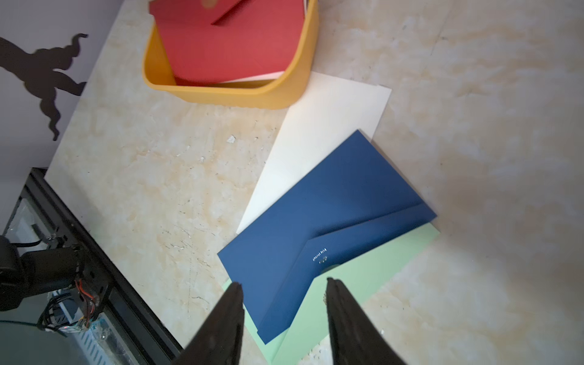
From the hand's current position, the red envelope at (230, 42) is to the left.
Straight-line range from the fingertips to the pale green envelope at (366, 271): 145 millimeters.
The approach-axis offset between the TCP and the navy envelope at (353, 189) is 132 millimeters.
